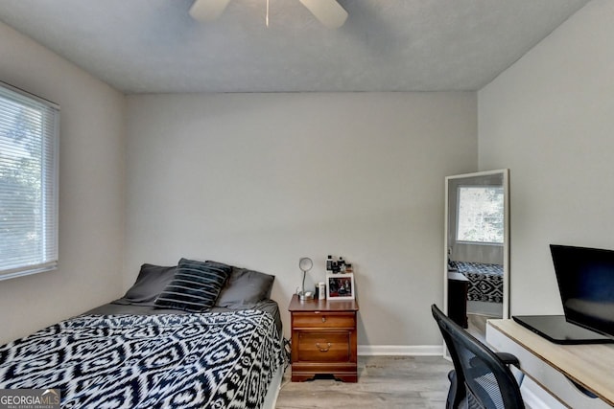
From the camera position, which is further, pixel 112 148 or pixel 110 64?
pixel 112 148

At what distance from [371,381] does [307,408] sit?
620mm

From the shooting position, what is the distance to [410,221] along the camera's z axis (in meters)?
2.82

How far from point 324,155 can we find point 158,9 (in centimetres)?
172

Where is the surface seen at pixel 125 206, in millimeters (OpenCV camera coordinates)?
(-1869, 20, 2887)

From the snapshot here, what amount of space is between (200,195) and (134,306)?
1.15 m

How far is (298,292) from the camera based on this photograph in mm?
2756

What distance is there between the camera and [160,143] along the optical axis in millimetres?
2895

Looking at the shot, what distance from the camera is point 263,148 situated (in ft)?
9.37

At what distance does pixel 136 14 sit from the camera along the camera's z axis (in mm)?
1740

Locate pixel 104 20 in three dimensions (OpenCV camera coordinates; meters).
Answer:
(-1.30, -1.18, 1.79)

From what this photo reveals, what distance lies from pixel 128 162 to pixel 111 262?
102 cm

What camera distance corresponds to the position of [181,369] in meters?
1.47

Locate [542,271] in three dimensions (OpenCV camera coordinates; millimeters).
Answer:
(1679, 479, 2002)

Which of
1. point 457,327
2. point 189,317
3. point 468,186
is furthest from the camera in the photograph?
point 468,186

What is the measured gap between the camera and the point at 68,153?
2312mm

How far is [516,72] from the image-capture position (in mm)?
2281

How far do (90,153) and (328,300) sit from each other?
2530 mm

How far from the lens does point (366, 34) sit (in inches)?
75.9

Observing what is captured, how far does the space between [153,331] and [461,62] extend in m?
3.12

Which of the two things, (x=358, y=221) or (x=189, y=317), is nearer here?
(x=189, y=317)

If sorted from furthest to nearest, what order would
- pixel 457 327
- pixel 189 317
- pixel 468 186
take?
pixel 468 186 > pixel 189 317 > pixel 457 327
